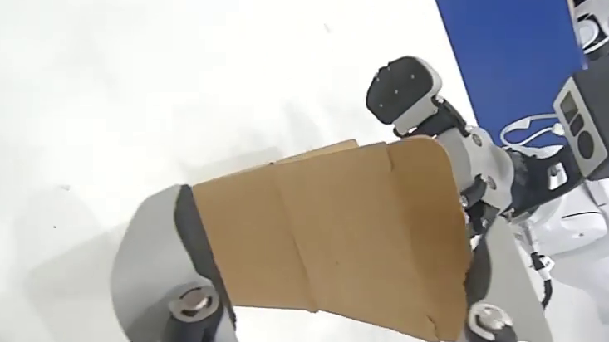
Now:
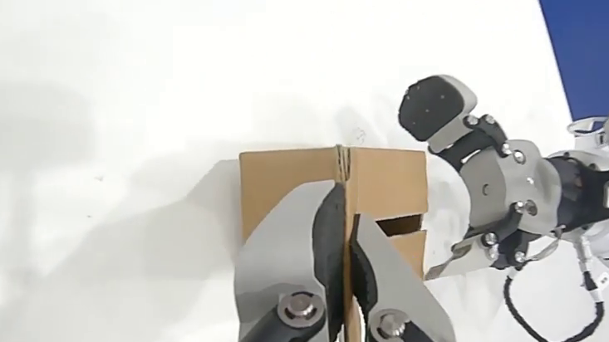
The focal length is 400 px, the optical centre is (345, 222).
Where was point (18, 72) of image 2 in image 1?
out of view
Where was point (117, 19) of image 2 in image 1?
[82, 26]
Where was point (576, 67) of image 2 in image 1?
[479, 104]
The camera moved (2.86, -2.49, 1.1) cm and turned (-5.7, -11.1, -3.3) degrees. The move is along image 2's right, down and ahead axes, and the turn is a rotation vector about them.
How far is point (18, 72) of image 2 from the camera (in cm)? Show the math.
Match in image 1: out of view, so can't triangulate
Depth ~ 17.9 cm
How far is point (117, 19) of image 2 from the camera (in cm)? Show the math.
Match in image 1: (82, 26)
Lens distortion: too large to triangulate
Depth ~ 20.7 cm
